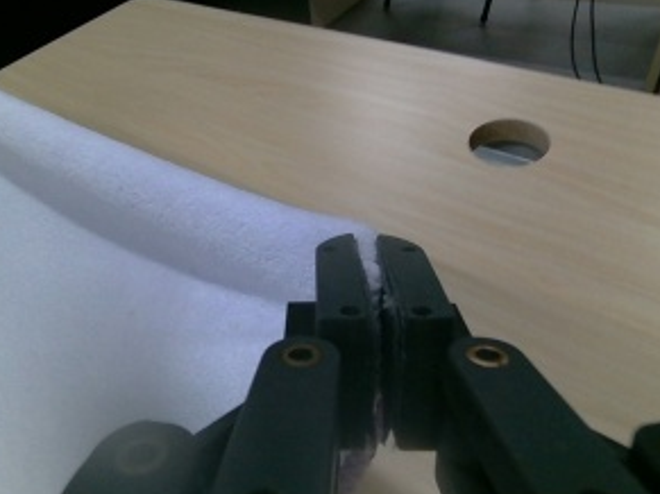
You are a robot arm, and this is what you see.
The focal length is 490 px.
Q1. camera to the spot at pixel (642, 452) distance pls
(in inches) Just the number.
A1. 2.1

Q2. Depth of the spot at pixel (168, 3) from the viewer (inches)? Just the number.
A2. 23.6

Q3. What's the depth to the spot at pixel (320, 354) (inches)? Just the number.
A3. 2.8

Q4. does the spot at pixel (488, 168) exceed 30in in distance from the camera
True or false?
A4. false

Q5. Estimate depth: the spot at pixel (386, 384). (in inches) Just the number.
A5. 3.4

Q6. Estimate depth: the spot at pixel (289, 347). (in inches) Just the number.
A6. 2.8

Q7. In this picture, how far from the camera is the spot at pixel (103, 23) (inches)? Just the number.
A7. 23.3

